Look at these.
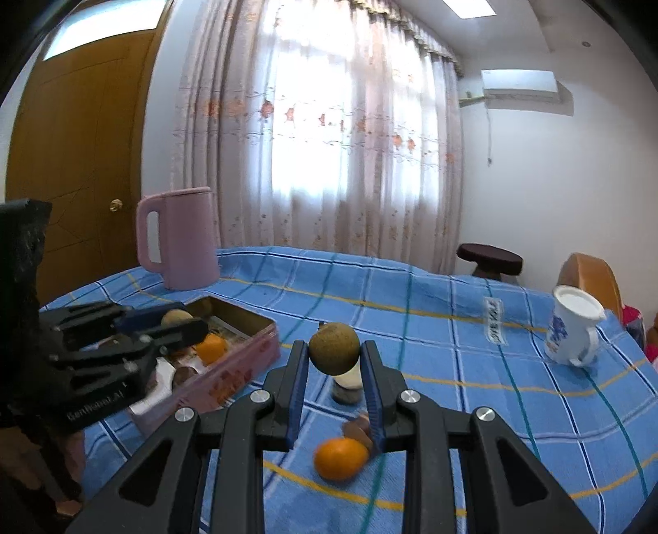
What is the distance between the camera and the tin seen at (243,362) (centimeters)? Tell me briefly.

It's 24 centimeters away.

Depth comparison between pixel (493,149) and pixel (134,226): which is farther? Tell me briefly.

Pixel (493,149) sits farther back.

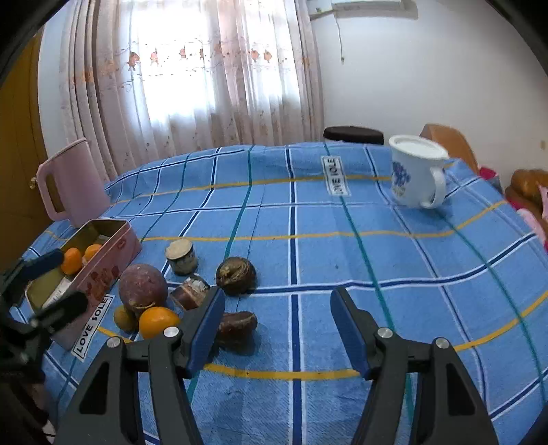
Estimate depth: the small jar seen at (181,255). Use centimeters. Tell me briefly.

The depth is 20 centimeters.

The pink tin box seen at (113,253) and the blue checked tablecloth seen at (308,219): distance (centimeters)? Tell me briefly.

Roughly 26 centimeters in a straight line.

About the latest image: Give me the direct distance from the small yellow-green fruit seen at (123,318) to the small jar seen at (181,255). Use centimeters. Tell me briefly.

The distance is about 9 centimeters.

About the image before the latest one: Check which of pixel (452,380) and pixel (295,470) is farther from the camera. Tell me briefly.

Looks like pixel (452,380).

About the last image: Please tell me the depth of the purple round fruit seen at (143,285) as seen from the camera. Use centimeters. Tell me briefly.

Approximately 15 centimeters.

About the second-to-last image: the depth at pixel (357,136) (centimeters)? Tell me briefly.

131 centimeters or so.

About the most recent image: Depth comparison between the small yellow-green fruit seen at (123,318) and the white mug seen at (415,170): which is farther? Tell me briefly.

Farther: the white mug

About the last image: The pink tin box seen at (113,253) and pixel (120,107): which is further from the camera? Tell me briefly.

The more distant is pixel (120,107).

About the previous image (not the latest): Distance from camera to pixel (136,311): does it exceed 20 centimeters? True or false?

False

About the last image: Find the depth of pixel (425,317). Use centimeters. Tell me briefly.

Depth: 13 centimeters.

